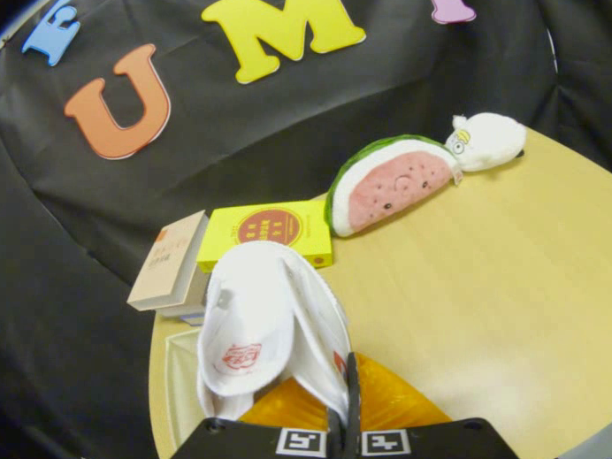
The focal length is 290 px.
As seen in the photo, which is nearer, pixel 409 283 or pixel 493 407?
pixel 493 407

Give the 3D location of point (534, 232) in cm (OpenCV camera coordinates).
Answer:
(40.0, 0.6, 38.5)

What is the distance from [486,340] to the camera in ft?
0.95

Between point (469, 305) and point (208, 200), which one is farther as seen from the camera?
point (208, 200)

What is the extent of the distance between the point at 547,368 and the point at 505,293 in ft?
0.50

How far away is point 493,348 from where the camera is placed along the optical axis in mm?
275

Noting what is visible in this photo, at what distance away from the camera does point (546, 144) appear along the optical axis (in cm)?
53.8

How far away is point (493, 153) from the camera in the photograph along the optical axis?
1.571 feet

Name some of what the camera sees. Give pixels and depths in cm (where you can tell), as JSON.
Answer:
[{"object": "small plush", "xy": [487, 141], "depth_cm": 48.1}, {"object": "watermelon plush", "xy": [390, 184], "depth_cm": 50.5}, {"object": "table", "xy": [531, 294], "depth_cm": 30.3}, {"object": "book", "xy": [169, 262], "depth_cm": 57.0}, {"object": "slipper", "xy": [262, 330]}, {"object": "storage box", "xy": [185, 386], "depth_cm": 29.0}]

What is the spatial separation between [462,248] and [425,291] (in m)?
0.12

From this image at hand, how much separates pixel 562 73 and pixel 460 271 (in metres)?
1.00

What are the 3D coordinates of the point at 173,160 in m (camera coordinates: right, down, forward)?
(-0.370, -0.211, 0.700)

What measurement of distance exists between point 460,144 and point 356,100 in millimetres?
308

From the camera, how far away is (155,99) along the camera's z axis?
0.59m

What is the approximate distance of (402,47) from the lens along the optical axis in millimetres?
582

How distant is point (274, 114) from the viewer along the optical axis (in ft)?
2.21

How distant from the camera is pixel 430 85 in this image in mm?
660

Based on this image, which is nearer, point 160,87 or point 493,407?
point 493,407
